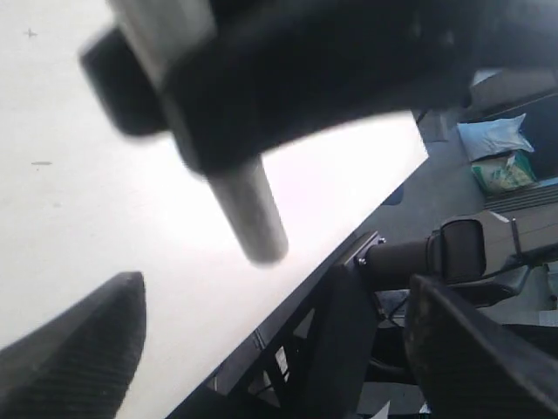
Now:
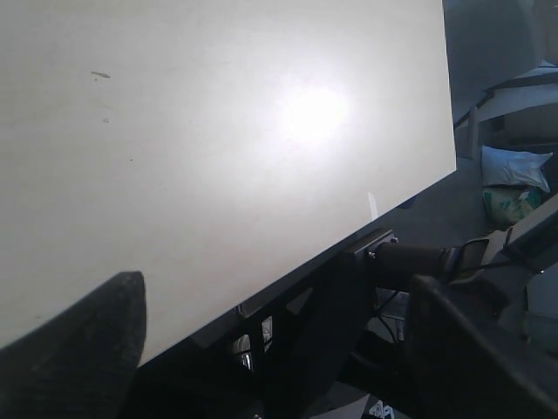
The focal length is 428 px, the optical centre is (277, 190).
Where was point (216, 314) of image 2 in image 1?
[220, 361]
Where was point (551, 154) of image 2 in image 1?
[524, 114]
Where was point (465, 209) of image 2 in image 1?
[458, 188]
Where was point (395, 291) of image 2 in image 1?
[396, 291]
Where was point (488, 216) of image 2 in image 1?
[483, 189]
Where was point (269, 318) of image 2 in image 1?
[281, 348]
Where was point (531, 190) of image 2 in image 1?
[516, 154]
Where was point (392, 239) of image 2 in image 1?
[379, 240]
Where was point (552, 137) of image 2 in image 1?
[521, 99]
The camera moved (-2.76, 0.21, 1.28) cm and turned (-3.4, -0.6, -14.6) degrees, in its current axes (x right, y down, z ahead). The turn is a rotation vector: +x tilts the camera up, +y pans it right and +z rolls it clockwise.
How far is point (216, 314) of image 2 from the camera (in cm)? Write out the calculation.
Match in image 1: (220, 361)
Lens distortion: small
With the camera's turn undone = (220, 361) rotated by (3.4, 0.6, 14.6) degrees = (188, 313)
Disparity in x = 188 - 216 = -28 px
Pixels from centre = 188 - 277 = -89 px
Depth = (focal length * move right - pixels from centre * move ahead) / disparity = (428 * (-2.76) - (-89) * 1.28) / (-28) = (-1181.28 - (-113.92)) / (-28) = -1067.36 / (-28) = 38.1 cm
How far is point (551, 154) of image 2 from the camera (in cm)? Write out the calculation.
Match in image 1: (524, 114)
Lens distortion: small
With the camera's turn undone = (524, 114) rotated by (3.4, 0.6, 14.6) degrees = (547, 154)
Disparity in x = 547 - 551 = -4 px, too small to triangulate
Estimated depth ≈ 352.2 cm
